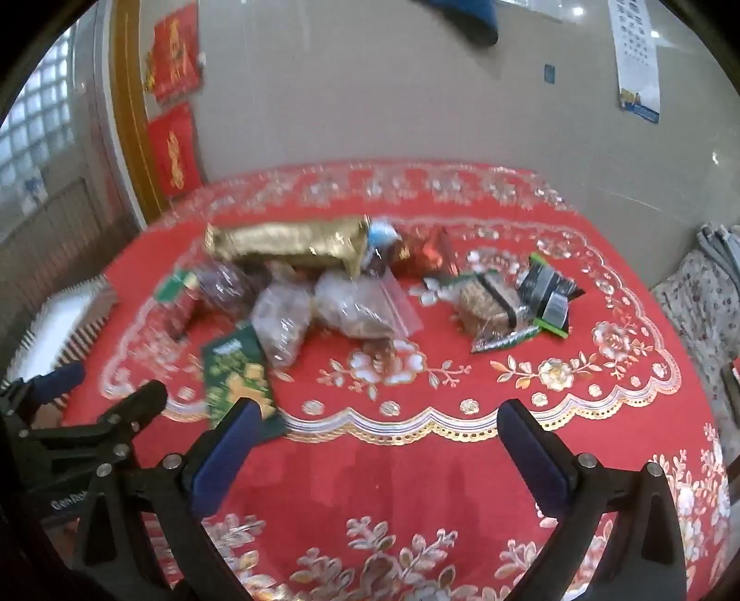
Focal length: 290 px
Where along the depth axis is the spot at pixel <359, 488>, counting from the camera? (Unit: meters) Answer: It's roughly 0.136 meters from the lens.
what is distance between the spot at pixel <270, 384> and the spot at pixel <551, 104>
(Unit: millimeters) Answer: About 701 millimeters apart.
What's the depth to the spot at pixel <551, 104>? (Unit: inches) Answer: The spot at pixel <551, 104> sits about 15.4 inches away.
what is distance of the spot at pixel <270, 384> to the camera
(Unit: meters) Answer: It's roughly 0.174 meters from the lens.
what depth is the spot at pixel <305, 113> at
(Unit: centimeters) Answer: The spot at pixel <305, 113> sits about 46.5 centimeters away.
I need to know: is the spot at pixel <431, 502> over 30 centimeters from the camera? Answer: No
